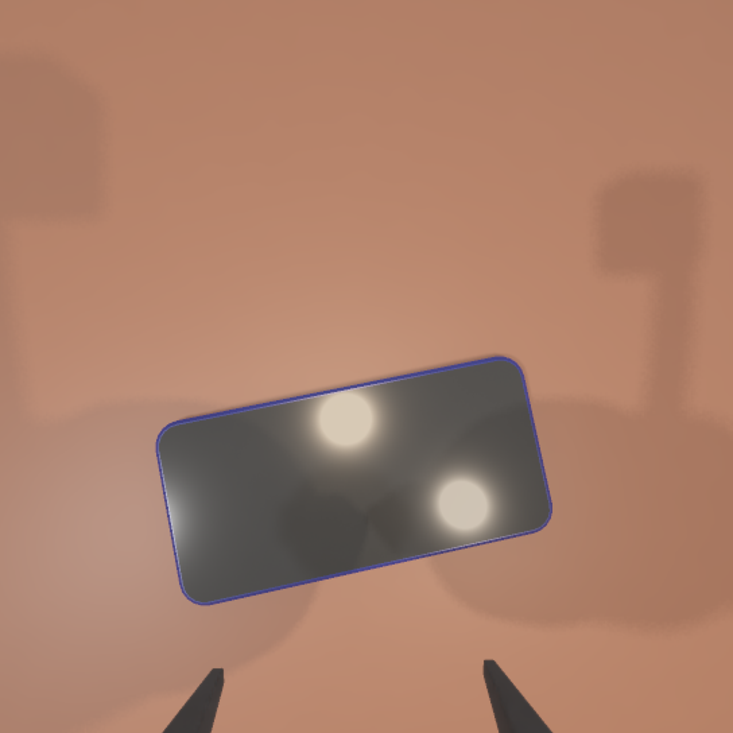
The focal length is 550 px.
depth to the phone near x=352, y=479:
0.233 m.
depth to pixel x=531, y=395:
0.247 m.
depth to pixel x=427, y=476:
0.234 m.
